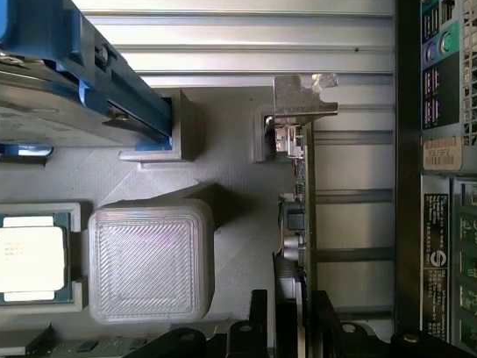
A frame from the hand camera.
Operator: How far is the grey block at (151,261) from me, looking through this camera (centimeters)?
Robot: 8.0 centimeters.
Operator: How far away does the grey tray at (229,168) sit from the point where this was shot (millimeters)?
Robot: 222 millimeters.
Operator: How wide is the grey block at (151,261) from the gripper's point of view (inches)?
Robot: 1.1 inches.
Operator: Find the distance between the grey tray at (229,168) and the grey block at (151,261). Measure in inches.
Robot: 5.7 inches.
